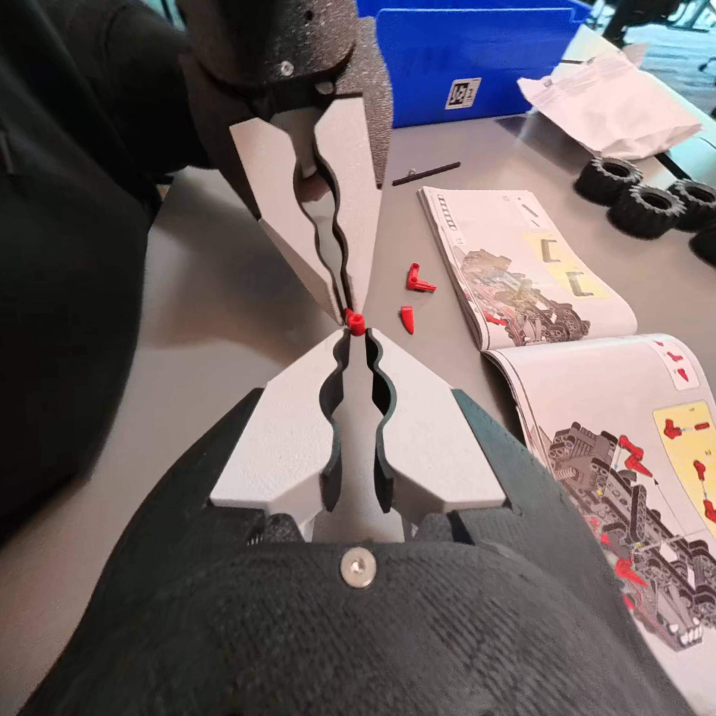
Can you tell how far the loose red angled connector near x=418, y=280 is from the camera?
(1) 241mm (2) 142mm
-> (1)
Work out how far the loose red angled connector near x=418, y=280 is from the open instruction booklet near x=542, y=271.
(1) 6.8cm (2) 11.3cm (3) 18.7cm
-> (2)
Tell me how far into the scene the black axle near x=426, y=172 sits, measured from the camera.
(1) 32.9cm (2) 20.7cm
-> (1)
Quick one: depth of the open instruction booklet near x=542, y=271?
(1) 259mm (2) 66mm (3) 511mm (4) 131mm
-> (1)
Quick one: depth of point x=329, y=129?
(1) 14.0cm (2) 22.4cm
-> (1)
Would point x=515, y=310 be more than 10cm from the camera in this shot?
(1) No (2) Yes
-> (2)
